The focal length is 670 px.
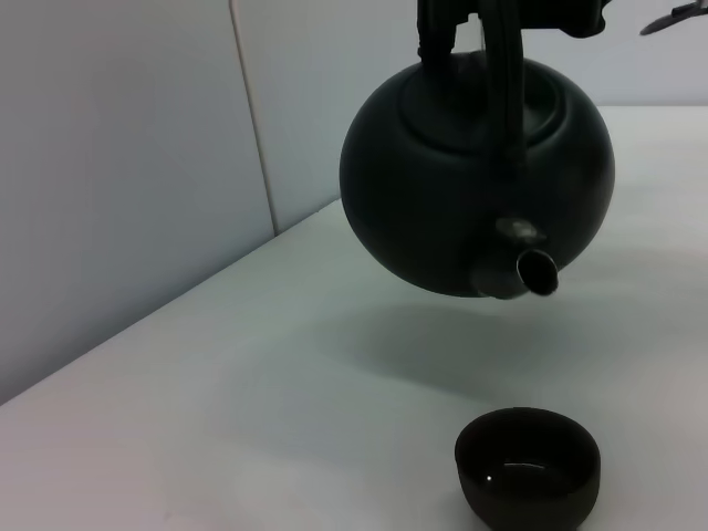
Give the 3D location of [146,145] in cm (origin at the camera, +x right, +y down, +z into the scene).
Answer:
(-13.0, -8.0, 44.2)

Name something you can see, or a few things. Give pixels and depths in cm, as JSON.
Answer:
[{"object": "grey panelled wall", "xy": [134, 166], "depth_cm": 43.7}, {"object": "teacup", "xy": [530, 466], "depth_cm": 26.9}, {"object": "teapot", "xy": [476, 188], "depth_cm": 25.1}]

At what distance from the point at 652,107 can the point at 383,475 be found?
0.593m

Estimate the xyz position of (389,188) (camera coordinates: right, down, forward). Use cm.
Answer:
(1.7, -3.2, 26.9)

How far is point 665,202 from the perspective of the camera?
494 millimetres

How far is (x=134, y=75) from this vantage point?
16.78 inches

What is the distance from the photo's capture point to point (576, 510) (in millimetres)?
229

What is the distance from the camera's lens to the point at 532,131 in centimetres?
24.7

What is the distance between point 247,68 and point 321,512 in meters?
0.343

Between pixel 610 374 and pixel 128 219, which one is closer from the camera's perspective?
pixel 610 374

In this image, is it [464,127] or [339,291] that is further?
[339,291]

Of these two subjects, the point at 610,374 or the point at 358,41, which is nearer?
the point at 610,374

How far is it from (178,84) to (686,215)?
0.359m

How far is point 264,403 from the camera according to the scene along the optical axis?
34.6cm

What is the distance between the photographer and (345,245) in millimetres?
515

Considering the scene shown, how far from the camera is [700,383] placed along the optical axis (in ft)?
1.014

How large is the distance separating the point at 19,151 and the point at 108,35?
90 mm

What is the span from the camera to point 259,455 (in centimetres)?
30.9
